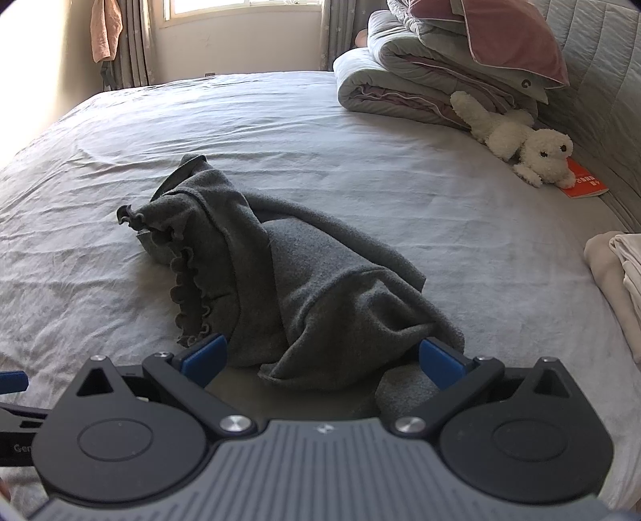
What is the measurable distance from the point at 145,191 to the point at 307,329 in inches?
14.22

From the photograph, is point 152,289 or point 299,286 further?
point 152,289

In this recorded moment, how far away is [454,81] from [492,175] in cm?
32.2

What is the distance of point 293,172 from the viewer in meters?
0.426

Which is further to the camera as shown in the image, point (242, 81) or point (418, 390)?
point (242, 81)

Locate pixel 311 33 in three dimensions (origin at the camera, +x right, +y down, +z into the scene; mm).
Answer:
(-90, -1811, 1798)

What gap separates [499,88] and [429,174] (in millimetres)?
458

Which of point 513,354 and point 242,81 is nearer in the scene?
point 513,354

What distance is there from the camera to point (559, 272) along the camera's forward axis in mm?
300

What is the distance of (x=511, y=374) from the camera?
0.077m

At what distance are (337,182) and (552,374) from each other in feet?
1.242

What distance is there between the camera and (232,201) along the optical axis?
0.226 m

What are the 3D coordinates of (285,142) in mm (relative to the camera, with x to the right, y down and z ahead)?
(-68, -225, 508)

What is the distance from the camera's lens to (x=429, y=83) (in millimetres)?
609

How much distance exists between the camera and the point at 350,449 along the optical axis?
51mm

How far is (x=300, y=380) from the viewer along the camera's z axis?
18.3 centimetres

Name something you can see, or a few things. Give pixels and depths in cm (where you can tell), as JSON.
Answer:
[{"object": "orange booklet", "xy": [585, 184]}, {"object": "window", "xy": [212, 5]}, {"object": "pink pillow", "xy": [517, 40]}, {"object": "folded quilt", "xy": [403, 83], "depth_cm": 62.8}, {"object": "bed sheet", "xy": [360, 132], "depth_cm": 56.4}, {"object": "white plush dog", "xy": [521, 140], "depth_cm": 49.3}]

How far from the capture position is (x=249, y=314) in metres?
0.216
